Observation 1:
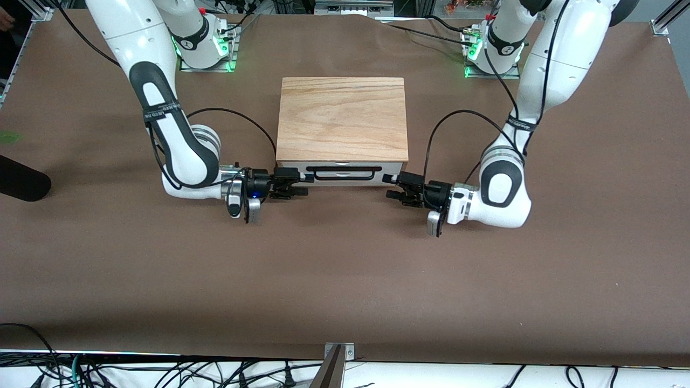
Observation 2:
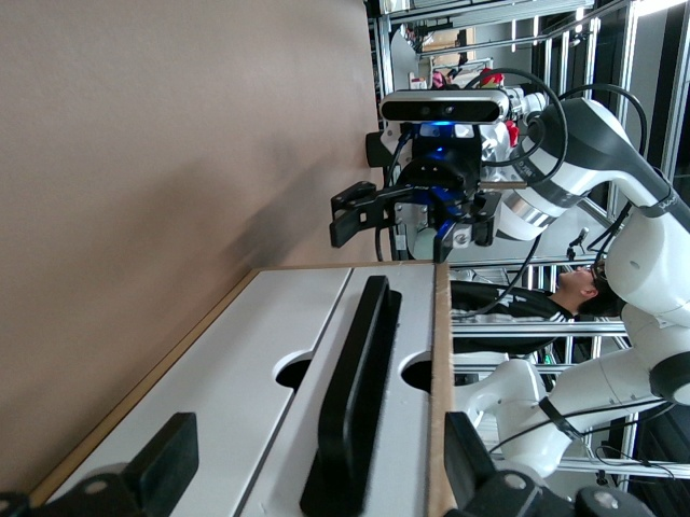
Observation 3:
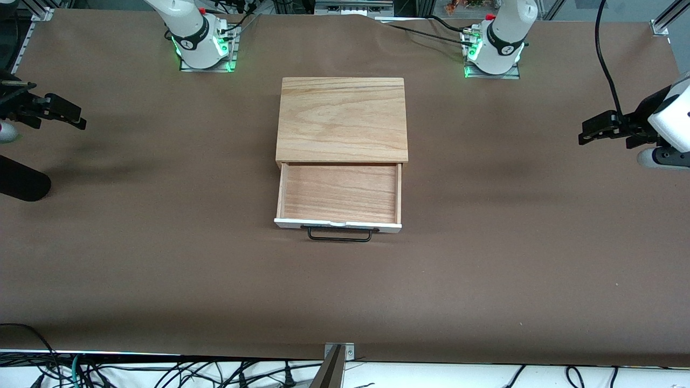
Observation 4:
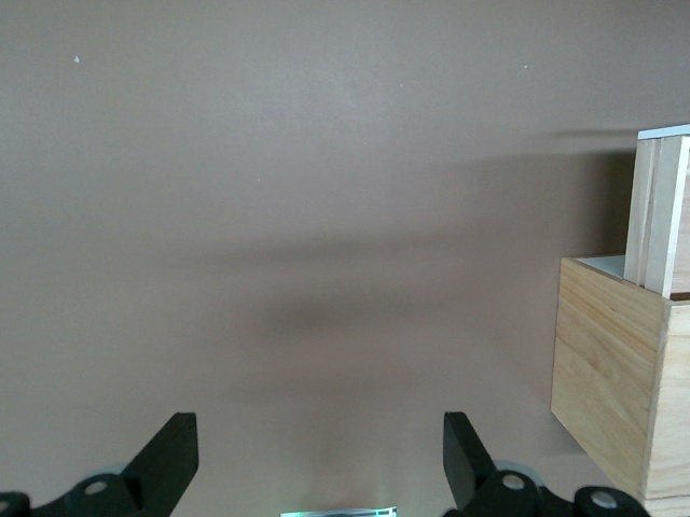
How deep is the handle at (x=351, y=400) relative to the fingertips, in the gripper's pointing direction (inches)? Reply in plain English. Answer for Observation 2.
The handle at (x=351, y=400) is 1.7 inches ahead.
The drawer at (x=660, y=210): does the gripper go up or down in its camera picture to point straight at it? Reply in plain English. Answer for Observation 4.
The gripper should go up.
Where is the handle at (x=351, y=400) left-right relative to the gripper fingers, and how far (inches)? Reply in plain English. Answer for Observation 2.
Should be 0.5 inches right.
